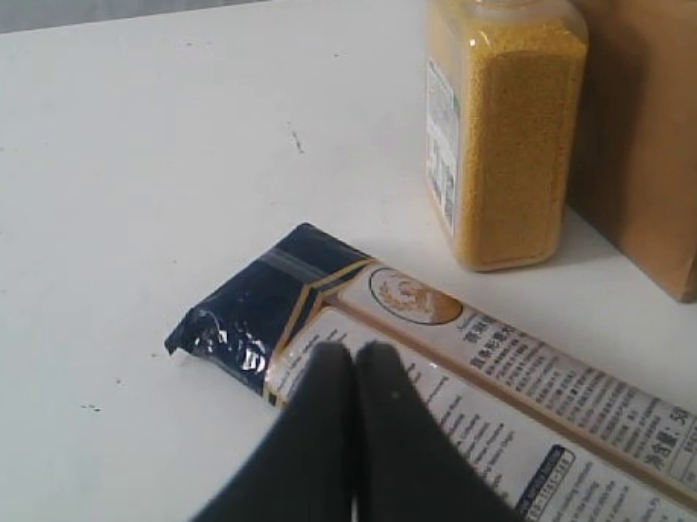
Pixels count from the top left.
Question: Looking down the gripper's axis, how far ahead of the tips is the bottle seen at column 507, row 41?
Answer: Approx. 20.4 centimeters.

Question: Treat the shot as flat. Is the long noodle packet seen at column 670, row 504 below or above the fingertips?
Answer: The long noodle packet seen at column 670, row 504 appears below the fingertips in the shot.

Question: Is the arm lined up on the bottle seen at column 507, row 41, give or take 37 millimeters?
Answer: Nope

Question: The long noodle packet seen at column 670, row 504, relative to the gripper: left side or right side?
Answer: It's right for the long noodle packet seen at column 670, row 504.

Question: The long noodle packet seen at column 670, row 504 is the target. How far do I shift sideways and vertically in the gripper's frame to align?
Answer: The in-plane displacement from the gripper axis to the long noodle packet seen at column 670, row 504 amounts to 10.2 centimeters to the right and 10.4 centimeters down.

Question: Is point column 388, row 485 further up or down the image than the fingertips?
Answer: Point column 388, row 485 is further down in the image.

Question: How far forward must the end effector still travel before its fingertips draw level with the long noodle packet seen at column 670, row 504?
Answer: 9.0 centimeters in the pointing direction.

